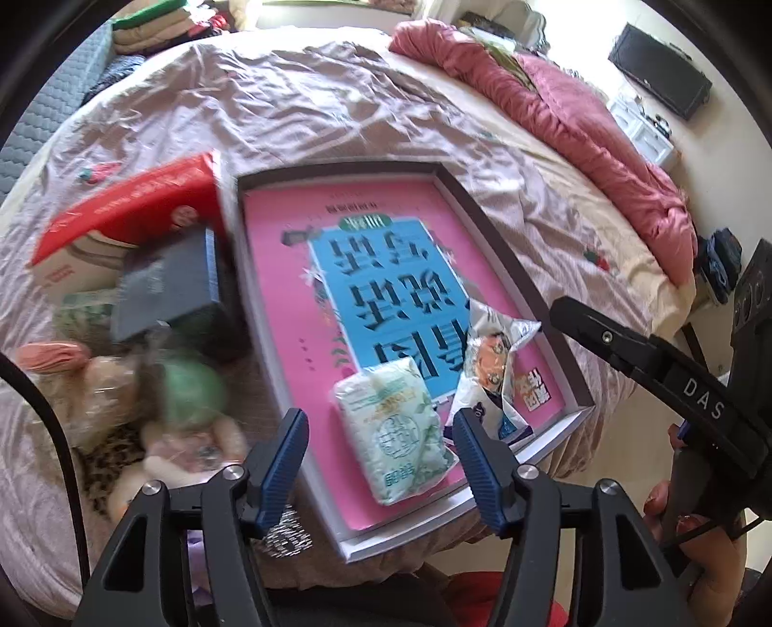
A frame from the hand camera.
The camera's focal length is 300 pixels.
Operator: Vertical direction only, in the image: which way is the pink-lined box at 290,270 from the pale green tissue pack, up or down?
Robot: up
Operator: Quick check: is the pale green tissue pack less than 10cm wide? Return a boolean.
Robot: true
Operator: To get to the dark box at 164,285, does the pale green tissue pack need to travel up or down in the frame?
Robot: up
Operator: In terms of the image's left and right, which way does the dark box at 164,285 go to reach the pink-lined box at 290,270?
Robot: right
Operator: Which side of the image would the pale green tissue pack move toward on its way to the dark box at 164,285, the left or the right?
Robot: left
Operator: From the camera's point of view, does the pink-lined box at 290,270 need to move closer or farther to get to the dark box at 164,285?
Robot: closer
